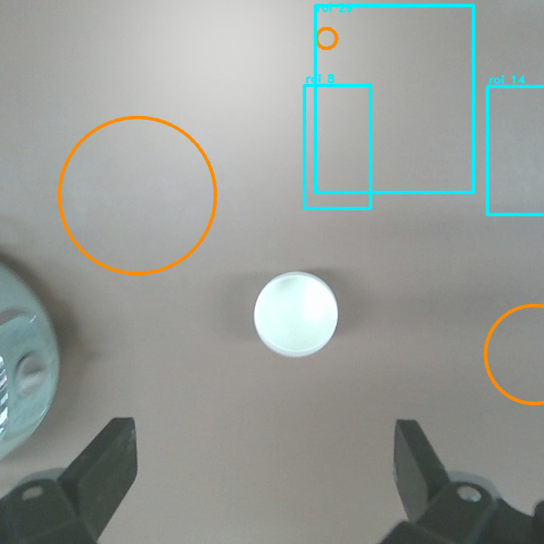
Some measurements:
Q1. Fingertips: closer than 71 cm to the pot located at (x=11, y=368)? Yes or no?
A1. yes

